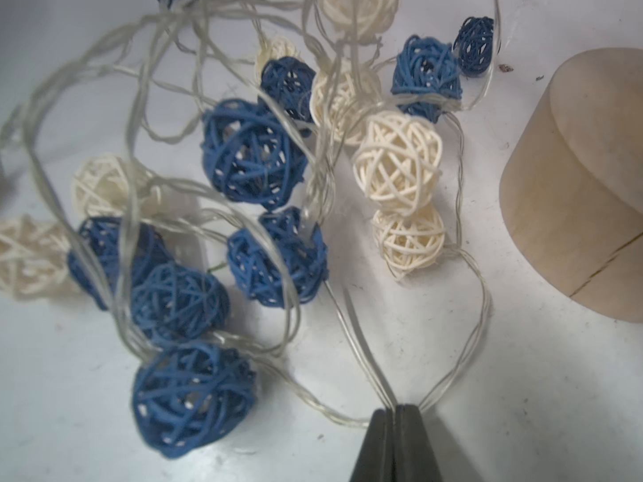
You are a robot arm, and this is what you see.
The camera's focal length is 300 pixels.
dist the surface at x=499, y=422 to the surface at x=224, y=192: 4.8in
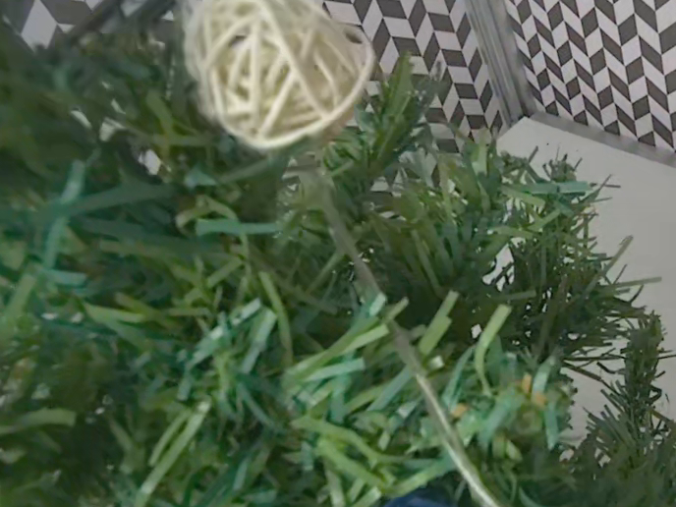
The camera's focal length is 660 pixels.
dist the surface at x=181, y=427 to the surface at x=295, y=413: 0.8in
